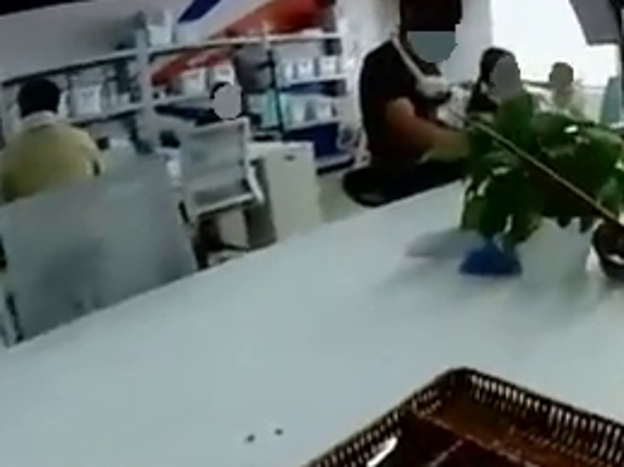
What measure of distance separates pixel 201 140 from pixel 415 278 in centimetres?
231.9

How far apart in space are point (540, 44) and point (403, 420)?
5.261 metres

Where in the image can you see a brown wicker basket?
[593,453]

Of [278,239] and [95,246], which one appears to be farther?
[278,239]

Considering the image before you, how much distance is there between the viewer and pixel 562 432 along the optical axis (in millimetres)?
445

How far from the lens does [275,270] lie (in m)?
1.078

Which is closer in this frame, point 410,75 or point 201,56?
point 410,75

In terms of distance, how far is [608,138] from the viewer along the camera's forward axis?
68.5cm

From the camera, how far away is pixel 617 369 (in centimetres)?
55.0

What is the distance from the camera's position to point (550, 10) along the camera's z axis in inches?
177.52

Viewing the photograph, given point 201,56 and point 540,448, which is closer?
point 540,448

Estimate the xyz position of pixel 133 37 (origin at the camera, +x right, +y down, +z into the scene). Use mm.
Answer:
(-1755, -1918, 4487)

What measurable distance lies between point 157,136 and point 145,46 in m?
0.894

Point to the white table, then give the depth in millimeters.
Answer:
(155, 386), 684 millimeters

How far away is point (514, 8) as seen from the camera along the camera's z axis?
485.9cm

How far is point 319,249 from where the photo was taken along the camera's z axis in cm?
117.8

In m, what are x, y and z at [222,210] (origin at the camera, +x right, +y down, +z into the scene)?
(-0.541, -0.140, 3.055)

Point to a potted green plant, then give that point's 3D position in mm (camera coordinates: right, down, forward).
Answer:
(545,157), at (359, -122, 723)

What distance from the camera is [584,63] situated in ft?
14.136

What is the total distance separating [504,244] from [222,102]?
11.293ft
